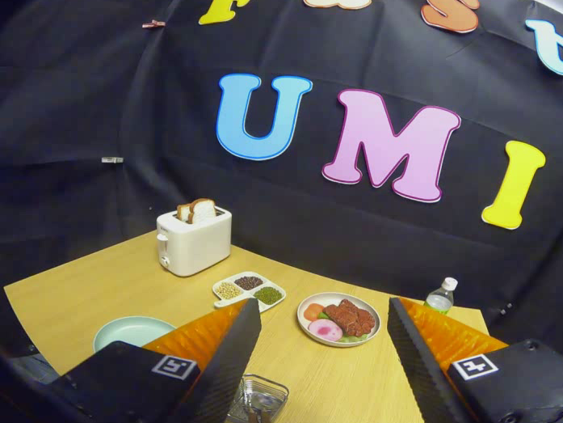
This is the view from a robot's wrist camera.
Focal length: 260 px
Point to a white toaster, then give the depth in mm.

194,241, 672mm

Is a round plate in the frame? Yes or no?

yes

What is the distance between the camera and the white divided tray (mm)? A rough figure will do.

Roughly 658mm from the viewpoint.

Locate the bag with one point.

I can't tell, because I don't see any bag.

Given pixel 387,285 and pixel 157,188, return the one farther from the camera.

The farther one is pixel 157,188.

